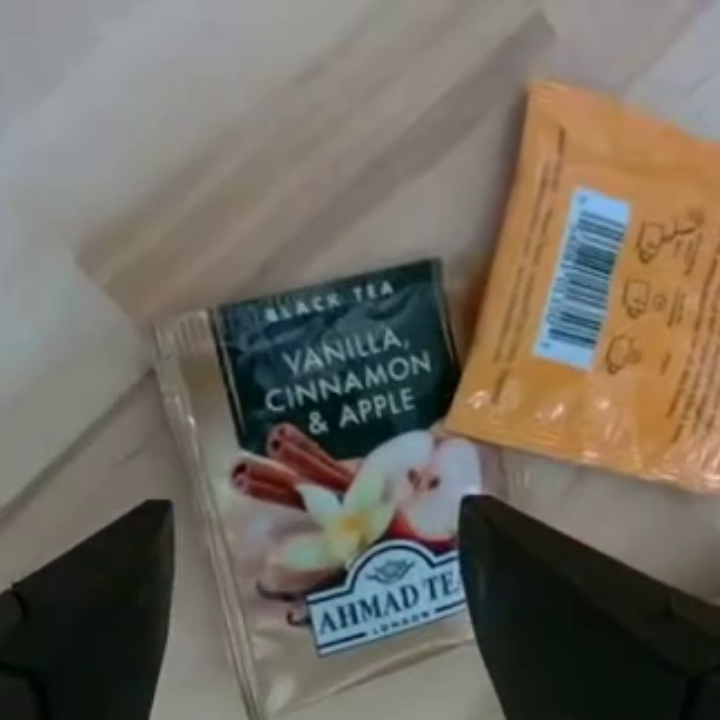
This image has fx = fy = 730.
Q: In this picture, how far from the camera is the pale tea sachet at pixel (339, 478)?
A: Approximately 13 centimeters
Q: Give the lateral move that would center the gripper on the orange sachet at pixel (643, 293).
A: 6 centimeters right
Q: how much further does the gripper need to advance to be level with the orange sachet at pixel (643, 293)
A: Approximately 4 centimeters
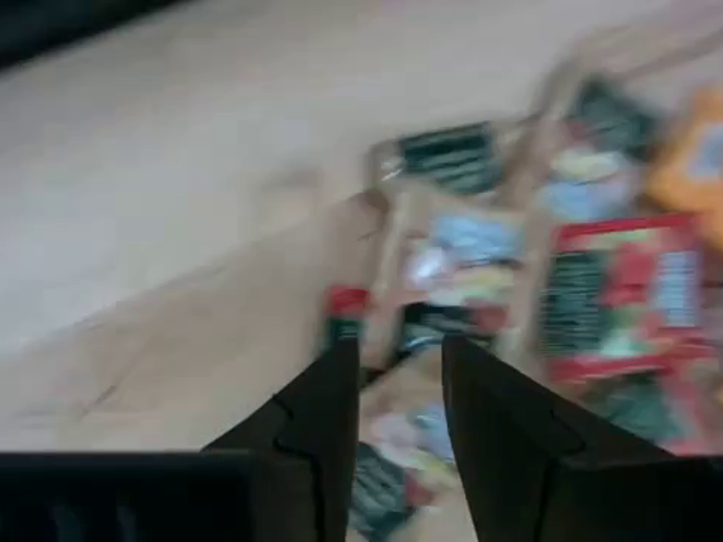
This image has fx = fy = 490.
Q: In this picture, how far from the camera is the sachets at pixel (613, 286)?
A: Approximately 21 centimeters
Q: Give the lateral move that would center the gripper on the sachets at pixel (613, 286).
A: 10 centimeters right
